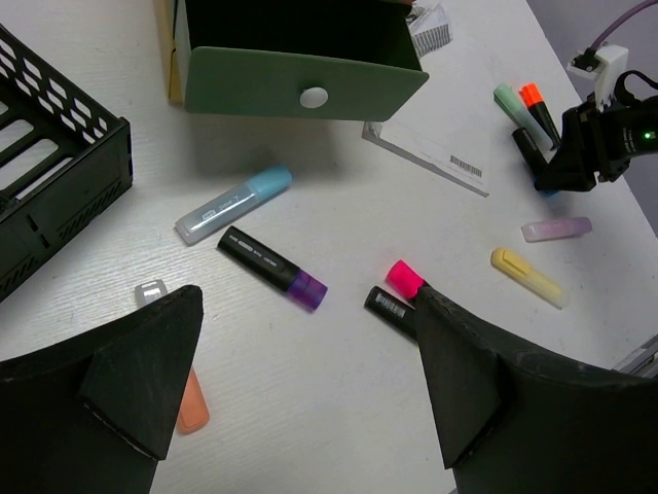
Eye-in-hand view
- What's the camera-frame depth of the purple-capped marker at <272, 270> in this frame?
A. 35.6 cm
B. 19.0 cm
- A
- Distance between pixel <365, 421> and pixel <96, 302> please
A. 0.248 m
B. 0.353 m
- A
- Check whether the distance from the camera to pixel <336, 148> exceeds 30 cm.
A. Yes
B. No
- A
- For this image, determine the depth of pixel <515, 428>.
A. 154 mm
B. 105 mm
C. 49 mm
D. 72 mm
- D
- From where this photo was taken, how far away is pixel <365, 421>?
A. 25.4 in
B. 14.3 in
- B
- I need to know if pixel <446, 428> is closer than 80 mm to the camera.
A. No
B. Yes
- A
